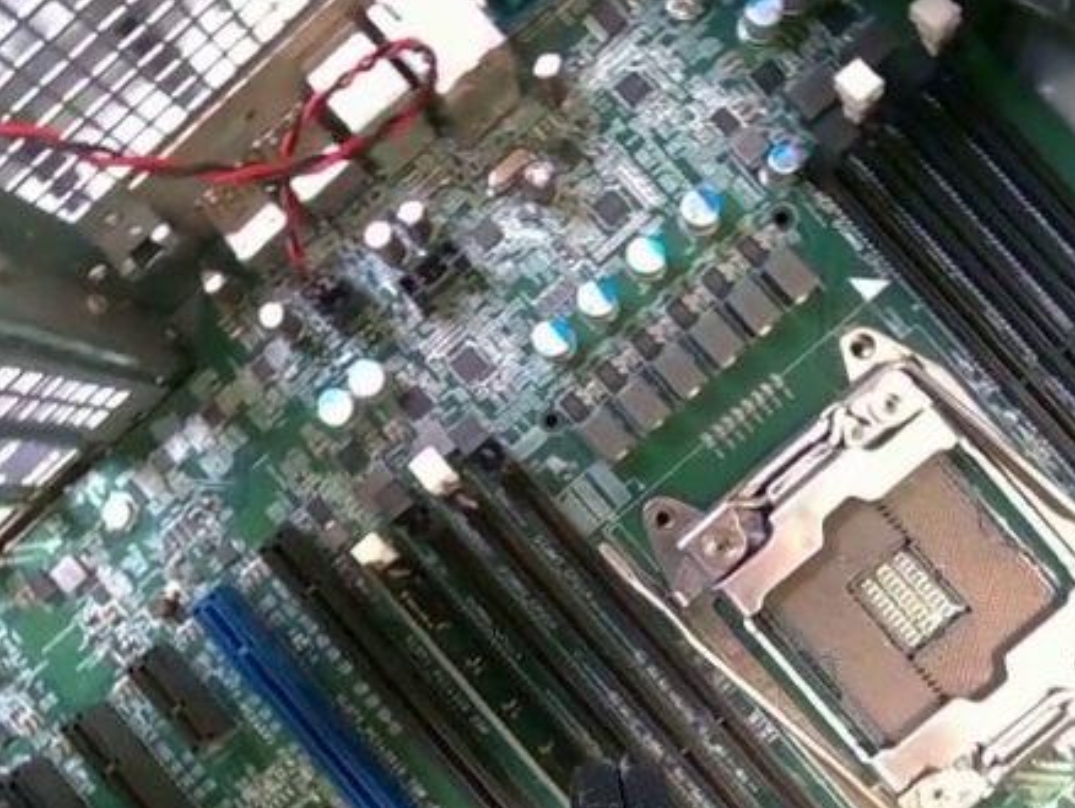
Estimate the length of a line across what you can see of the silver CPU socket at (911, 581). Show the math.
True span ≈ 8.3 cm
Opposite edges: (780, 450), (1063, 733)
Span in pixels = √((1063 − 780)² + (733 − 450)²) = 400 px
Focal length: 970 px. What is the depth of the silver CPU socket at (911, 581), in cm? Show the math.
Depth = focal length × true span ÷ span in pixels = 970 × 8.3 ÷ 400 = 20.1 cm
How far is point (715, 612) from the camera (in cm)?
20.8
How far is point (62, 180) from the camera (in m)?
0.170
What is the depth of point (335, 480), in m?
0.217
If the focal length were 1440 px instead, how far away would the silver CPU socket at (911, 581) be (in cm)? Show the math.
Depth = focal length × true span ÷ span in pixels = 1440 × 8.3 ÷ 400 = 29.9 cm
